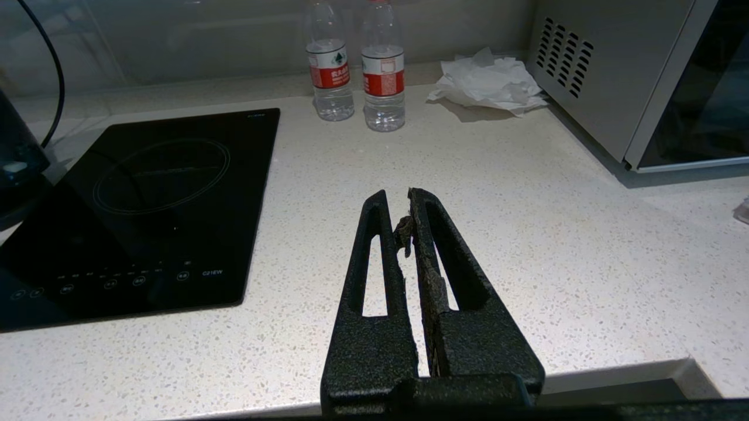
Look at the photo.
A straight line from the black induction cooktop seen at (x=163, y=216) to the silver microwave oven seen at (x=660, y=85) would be 0.591m long.
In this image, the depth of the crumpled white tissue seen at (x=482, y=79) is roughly 0.659m.
